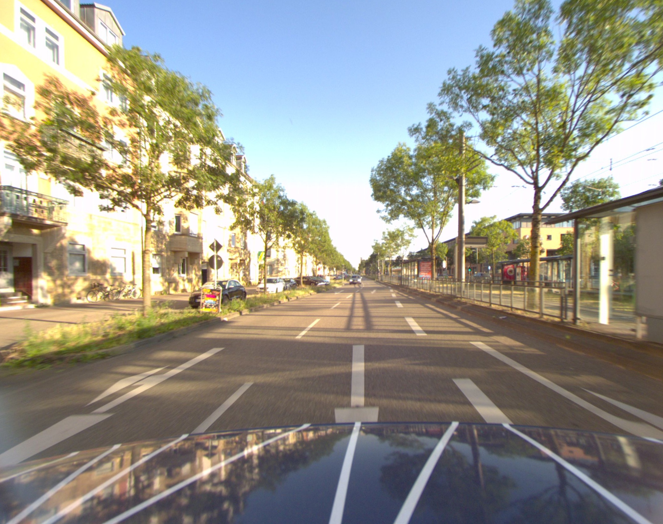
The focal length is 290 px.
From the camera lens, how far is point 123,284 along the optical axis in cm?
1950

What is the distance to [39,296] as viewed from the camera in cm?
1510

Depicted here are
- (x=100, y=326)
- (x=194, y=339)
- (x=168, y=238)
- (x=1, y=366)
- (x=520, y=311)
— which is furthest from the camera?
(x=168, y=238)

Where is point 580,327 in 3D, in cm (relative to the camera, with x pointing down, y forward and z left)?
(140, 559, -533)

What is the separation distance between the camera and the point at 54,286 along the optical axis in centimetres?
1578

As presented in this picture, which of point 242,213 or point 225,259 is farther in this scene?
point 225,259

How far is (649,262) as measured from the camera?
13.8 ft

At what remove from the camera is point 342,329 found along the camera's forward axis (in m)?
8.61

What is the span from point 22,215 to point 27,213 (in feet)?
2.18

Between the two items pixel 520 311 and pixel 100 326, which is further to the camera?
pixel 100 326

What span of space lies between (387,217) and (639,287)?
652 inches

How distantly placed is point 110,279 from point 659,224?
2387cm

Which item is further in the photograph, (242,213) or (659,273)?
(242,213)

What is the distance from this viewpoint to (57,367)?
18.5ft

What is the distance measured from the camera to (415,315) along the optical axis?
426 inches

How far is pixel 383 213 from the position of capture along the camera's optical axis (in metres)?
20.3

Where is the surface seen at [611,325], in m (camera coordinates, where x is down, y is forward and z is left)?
(1.35, 5.58, -6.03)

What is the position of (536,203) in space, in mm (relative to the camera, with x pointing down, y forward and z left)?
(-1775, 8296, -6271)

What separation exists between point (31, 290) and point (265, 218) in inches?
474

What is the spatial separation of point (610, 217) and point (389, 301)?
12.3 meters

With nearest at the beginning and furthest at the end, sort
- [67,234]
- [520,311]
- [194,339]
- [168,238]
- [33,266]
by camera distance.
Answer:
[194,339] < [520,311] < [33,266] < [67,234] < [168,238]

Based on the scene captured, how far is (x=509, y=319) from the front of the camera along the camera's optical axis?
7.96 m

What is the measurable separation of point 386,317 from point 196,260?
2242 cm
